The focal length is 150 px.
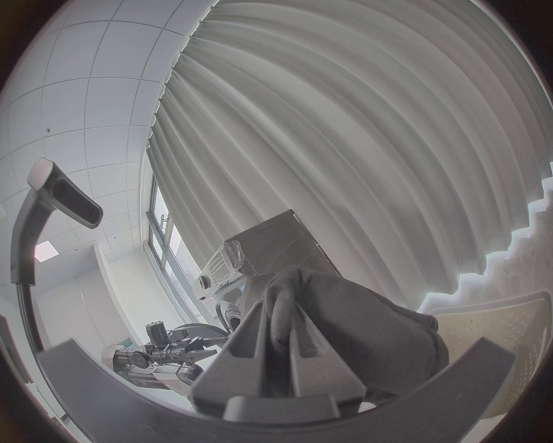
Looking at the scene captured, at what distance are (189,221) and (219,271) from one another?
41.01 inches

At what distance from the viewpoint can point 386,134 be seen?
0.46m

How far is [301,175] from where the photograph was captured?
0.72 meters

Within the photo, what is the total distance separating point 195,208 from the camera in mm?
1191

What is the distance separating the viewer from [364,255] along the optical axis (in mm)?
663

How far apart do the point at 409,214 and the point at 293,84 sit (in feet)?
2.50

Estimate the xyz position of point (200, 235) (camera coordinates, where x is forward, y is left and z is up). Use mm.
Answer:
(1239, 678, -127)

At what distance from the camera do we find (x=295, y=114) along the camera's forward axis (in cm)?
62.7

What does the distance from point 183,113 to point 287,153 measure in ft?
3.51

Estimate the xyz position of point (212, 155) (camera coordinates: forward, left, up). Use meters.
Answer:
(1.055, 0.502, 0.509)

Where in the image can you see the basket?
(494, 334)

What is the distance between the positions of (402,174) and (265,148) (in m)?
0.64

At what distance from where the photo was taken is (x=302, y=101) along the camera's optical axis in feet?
1.88

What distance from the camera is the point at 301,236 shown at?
64.1 centimetres

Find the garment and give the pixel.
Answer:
(357,329)

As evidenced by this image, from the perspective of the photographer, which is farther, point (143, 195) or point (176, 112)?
point (143, 195)

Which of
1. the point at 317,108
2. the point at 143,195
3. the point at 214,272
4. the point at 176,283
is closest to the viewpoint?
the point at 214,272

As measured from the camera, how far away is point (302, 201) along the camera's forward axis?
0.70 meters

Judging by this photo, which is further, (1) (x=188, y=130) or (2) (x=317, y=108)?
(1) (x=188, y=130)
